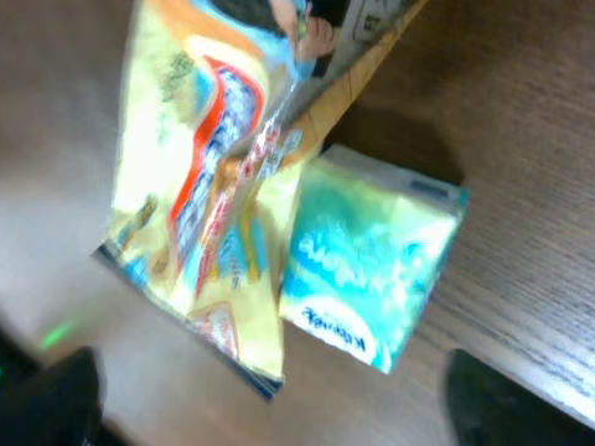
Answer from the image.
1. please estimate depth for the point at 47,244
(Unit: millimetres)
302 millimetres.
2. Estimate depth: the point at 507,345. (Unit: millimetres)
161 millimetres.
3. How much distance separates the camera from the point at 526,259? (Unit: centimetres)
14.5 centimetres.
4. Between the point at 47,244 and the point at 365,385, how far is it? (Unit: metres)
0.258 metres.
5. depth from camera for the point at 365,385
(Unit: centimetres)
20.3 centimetres.
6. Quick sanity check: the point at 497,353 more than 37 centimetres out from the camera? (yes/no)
No.
